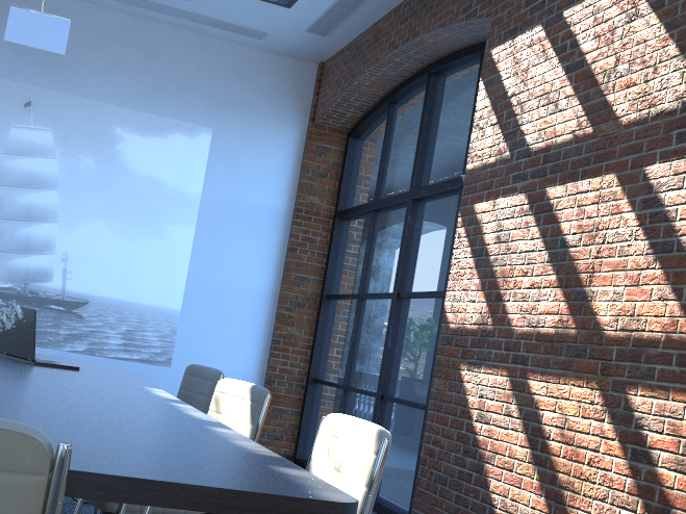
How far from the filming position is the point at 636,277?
3.99m

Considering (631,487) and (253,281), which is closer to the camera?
(631,487)

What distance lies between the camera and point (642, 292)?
3.93m

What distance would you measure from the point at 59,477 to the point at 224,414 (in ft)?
9.42

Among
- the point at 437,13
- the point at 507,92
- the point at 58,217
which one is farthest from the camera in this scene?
the point at 58,217

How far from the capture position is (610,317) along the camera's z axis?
4.10m

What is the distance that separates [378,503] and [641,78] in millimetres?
3930

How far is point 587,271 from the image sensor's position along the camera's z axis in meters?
4.33

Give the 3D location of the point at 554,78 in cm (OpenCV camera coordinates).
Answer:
(111, -94, 497)

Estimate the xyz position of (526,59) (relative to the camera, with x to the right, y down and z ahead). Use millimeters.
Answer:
(1028, -1108, 5301)

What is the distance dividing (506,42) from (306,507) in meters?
4.27

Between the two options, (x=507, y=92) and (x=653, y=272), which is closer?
(x=653, y=272)

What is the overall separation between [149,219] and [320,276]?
5.80ft

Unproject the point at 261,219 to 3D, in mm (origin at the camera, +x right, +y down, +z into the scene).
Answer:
(-804, -375, 9113)

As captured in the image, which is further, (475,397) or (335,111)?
(335,111)

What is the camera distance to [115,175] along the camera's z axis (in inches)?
340

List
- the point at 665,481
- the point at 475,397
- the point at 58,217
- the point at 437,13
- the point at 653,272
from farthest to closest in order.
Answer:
the point at 58,217 > the point at 437,13 > the point at 475,397 > the point at 653,272 > the point at 665,481

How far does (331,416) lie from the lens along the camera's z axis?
119 inches

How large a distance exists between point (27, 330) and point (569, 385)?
2680mm

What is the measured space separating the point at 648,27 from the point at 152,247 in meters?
5.55

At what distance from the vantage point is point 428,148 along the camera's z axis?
7590mm

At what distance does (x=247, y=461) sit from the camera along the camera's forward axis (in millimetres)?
2244

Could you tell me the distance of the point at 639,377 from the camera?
3.84 m
